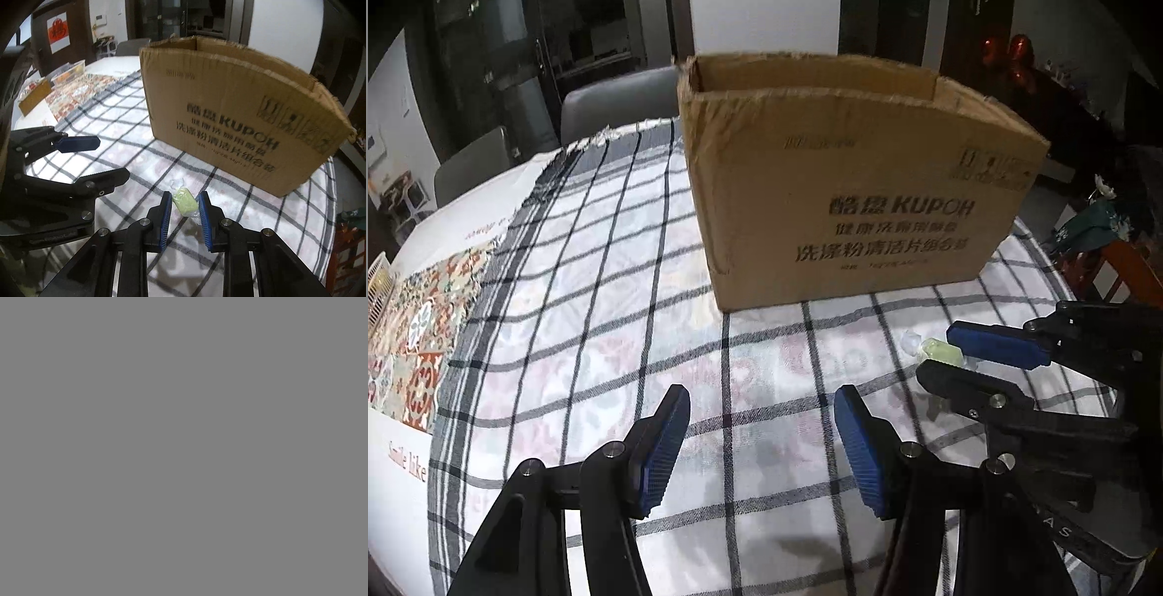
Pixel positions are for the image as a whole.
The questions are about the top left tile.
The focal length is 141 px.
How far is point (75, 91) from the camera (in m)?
0.419
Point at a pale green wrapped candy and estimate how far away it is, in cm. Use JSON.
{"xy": [185, 202], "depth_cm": 16.0}
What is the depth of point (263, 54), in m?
0.155
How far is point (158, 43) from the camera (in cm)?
13.4
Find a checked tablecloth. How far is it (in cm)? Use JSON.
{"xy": [127, 146], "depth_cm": 23.1}
